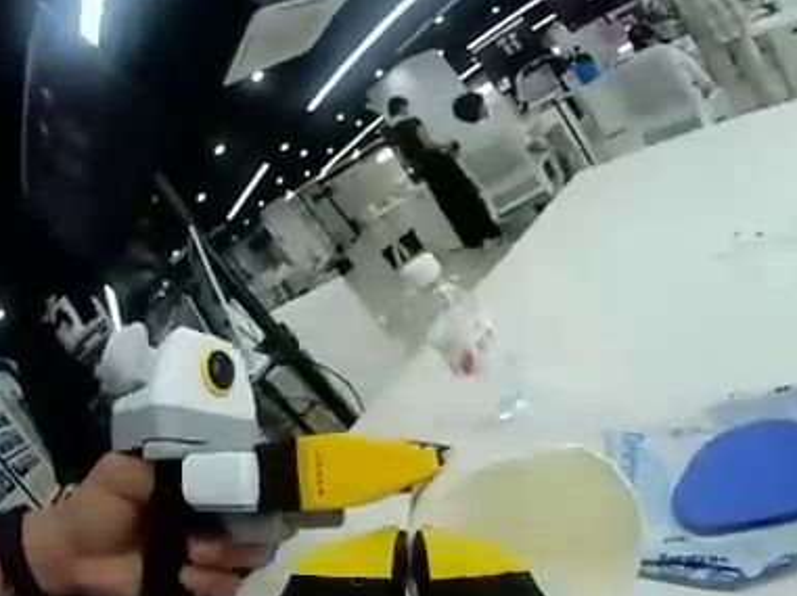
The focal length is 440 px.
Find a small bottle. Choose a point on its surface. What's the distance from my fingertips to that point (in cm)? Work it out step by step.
Where the fingertips would meet: at (444, 522), depth ≈ 12.8 cm
Small bottle: at (463, 333), depth ≈ 38.8 cm
Ahead = object depth - fingertip depth = 38.8 - 12.8 = 26.0 cm
Right of the fingertips ≈ 3.8 cm
Down from the fingertips ≈ -6.3 cm
Straight-line distance = √(ahead² + right² + down²) = √(26.0² + 3.8² + (-6.3)²) = 27.0 cm
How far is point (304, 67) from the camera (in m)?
3.771
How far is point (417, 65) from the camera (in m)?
4.929
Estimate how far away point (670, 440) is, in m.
0.258
